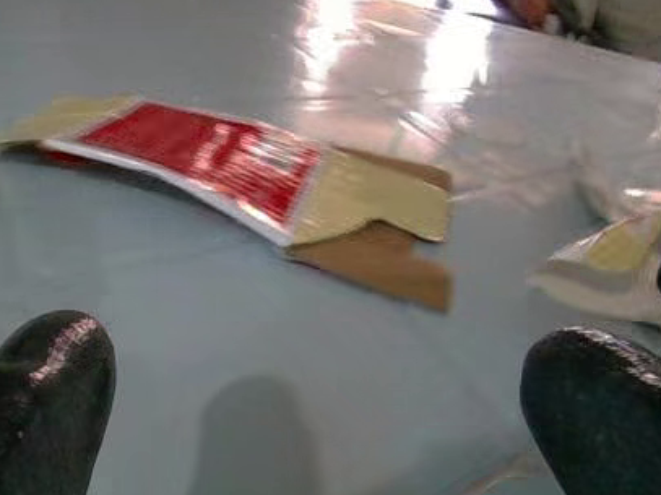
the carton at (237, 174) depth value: 24.5 centimeters
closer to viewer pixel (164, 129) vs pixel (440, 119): pixel (164, 129)
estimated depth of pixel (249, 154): 26.3 centimeters
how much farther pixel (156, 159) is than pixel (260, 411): 7.8 centimeters
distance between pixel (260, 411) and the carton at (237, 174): 11.2 centimeters
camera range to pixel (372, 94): 42.2 centimeters
